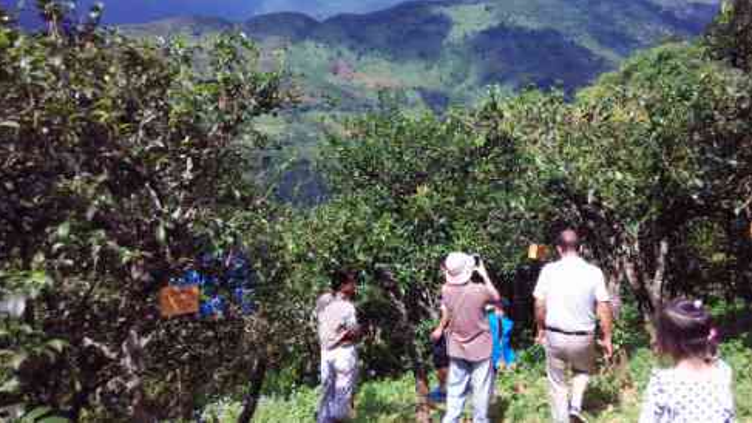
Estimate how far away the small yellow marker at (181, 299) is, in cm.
534.0
